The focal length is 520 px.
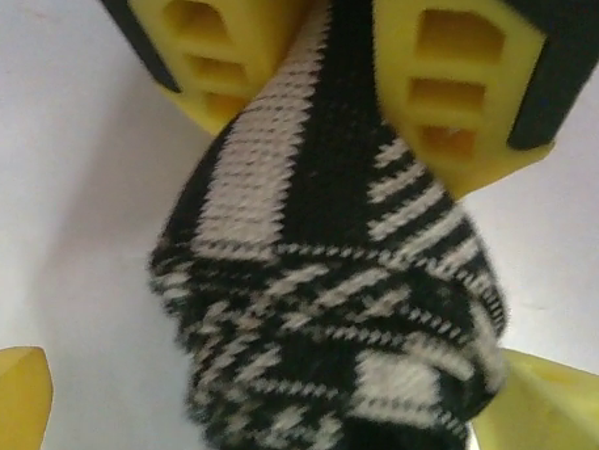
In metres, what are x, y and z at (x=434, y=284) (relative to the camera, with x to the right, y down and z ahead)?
(0.019, 0.008, 0.075)

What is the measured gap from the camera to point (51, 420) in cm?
10.3

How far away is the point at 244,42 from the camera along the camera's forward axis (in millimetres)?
75

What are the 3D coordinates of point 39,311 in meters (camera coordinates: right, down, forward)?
(-0.056, 0.019, 0.107)

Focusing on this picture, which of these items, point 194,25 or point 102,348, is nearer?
point 194,25

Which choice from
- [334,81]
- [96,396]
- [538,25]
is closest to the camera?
[538,25]

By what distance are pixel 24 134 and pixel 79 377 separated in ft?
0.187

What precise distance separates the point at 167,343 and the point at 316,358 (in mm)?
54

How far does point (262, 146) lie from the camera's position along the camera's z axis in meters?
0.078

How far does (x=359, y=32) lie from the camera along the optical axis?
0.271ft

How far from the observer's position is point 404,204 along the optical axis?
0.248 feet

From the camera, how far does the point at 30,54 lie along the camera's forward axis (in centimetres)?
12.0

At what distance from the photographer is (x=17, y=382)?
81mm

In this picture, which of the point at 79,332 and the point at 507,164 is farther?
the point at 79,332

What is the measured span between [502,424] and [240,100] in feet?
0.231

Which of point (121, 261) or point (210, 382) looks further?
point (121, 261)

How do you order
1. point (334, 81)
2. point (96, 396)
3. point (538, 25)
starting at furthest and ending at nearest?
point (96, 396)
point (334, 81)
point (538, 25)

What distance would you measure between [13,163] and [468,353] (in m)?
0.102

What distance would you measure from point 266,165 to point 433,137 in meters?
0.027

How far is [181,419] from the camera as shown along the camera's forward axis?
0.110 metres

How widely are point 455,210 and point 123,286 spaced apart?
0.073 metres

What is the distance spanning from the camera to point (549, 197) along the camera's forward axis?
15.8 centimetres

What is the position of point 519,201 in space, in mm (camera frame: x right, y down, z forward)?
(63, -7, 154)
